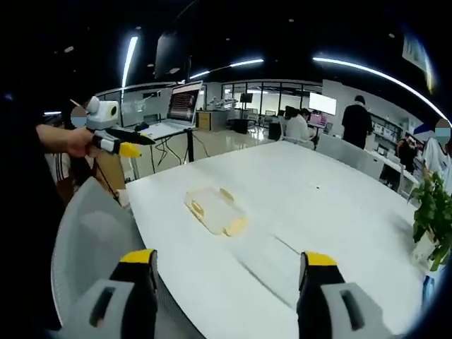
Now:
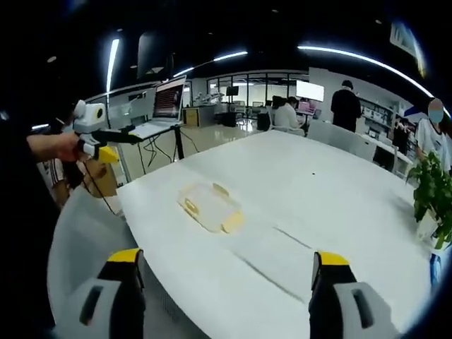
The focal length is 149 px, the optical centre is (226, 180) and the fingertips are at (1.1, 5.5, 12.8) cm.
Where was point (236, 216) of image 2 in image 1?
[239, 221]
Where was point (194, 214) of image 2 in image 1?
[199, 215]
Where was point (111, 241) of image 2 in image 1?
[117, 234]
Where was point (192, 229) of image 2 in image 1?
[196, 230]
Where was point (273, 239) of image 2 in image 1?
[272, 246]
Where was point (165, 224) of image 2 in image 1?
[171, 222]
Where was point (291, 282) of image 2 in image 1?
[284, 288]
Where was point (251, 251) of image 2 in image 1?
[250, 256]
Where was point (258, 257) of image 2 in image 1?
[256, 262]
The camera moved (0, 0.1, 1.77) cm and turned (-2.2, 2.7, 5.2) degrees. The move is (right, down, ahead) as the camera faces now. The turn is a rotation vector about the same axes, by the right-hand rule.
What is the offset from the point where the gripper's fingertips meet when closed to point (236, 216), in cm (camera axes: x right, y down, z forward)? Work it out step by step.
Match in image 1: (239, 221)
Lens distortion: small
With the camera's turn undone = (239, 221) rotated by (2.2, -2.7, -5.2) degrees = (235, 214)
Parallax in y = 214 - 216 = -2 px, too small to triangulate
Estimated depth ≈ 34.9 cm
Right of the camera = (x - centre x) × depth / focal length = (236 - 226) × 34.9 / 149 = 2.3 cm
Down from the camera = (y - centre y) × depth / focal length = (216 - 180) × 34.9 / 149 = 8.4 cm
Offset = (right, down, depth) - fingertips = (2.3, 8.4, 34.9) - (1.1, 5.5, 12.8) = (1.2, 2.9, 22.1) cm
Between the fingers? no
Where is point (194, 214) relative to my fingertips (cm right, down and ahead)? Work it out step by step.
Match in image 1: (199, 215)
Lens distortion: small
With the camera's turn undone = (199, 215) rotated by (2.2, -2.7, -5.2) degrees = (195, 212)
Parallax in y = 212 - 214 = -2 px, too small to triangulate
Estimated depth ≈ 34.6 cm
Right of the camera ≈ -7.8 cm
Down from the camera ≈ 8.0 cm
Offset = (right, down, depth) - fingertips = (-7.8, 8.0, 34.6) - (1.1, 5.5, 12.8) = (-8.9, 2.5, 21.8) cm
Between the fingers? no
